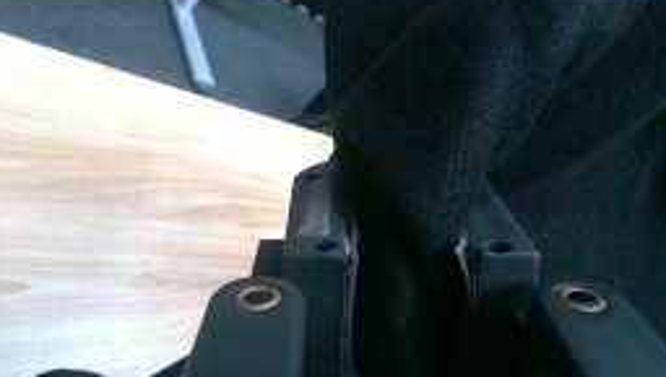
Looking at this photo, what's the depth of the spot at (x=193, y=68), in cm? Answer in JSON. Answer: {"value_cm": 157.5}
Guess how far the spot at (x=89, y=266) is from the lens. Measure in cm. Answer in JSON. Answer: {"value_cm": 32.4}
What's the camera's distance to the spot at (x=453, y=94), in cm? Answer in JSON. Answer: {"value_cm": 8.5}
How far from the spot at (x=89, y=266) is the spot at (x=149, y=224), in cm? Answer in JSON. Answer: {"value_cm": 6.0}
